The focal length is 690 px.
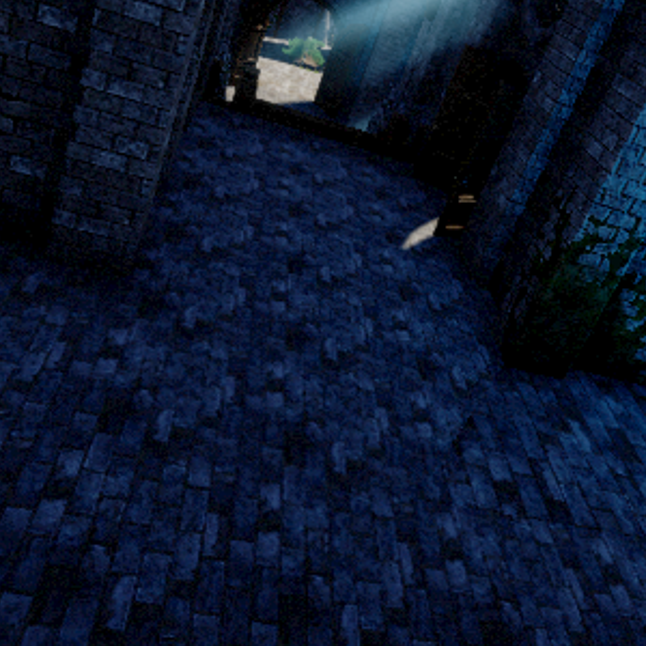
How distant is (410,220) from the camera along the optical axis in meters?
11.0

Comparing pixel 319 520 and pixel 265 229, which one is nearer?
pixel 319 520

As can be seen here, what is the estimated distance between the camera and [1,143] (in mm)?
6810

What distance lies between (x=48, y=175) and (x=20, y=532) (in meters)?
3.56

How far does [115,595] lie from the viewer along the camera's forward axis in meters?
4.85

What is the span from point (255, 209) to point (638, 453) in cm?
565

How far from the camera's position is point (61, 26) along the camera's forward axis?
6.16 meters

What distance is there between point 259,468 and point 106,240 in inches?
112

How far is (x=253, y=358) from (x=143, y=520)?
2.08 metres

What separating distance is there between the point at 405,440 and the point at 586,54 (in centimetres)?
521

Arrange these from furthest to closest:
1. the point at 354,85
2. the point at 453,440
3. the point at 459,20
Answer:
1. the point at 354,85
2. the point at 459,20
3. the point at 453,440

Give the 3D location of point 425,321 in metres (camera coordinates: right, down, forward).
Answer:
(1.29, -0.07, 8.60)

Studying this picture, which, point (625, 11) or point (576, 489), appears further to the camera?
point (625, 11)

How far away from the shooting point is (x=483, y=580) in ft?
19.0

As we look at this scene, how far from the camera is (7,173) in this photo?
700cm

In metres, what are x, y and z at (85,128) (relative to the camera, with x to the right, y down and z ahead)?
(-2.22, -1.86, 6.45)

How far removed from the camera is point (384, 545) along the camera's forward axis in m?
5.76

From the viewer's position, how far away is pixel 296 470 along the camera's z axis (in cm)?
609

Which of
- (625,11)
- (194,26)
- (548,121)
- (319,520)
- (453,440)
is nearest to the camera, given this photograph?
(319,520)

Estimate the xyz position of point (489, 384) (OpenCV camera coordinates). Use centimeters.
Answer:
(191, 64, 796)

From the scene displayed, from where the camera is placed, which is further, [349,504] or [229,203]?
[229,203]

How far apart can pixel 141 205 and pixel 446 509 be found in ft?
13.2

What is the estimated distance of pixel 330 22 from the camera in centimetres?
5200
